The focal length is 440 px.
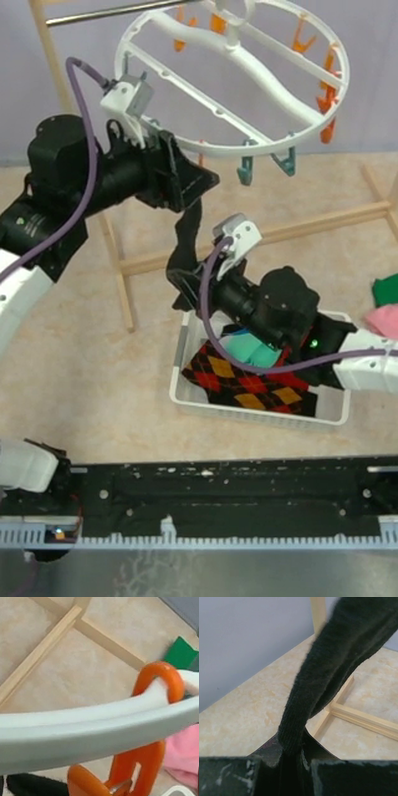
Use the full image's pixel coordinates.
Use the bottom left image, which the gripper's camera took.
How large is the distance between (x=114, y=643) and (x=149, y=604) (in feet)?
0.50

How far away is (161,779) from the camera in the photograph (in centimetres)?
62.1

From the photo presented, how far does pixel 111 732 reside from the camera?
96 millimetres

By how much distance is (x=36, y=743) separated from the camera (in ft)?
0.28

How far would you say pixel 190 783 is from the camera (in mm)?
621

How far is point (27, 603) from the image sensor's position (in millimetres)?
712

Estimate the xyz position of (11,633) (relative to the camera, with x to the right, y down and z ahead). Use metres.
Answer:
(-0.134, -0.096, 0.671)

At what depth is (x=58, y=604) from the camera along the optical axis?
2.325 ft

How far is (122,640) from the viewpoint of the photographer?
0.74 m

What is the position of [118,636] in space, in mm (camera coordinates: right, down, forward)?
(31, -101, 744)

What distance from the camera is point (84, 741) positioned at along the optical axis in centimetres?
9.3

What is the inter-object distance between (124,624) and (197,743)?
251mm

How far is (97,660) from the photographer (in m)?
0.70

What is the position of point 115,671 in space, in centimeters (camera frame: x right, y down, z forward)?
(2.5, -3.9, 69.9)
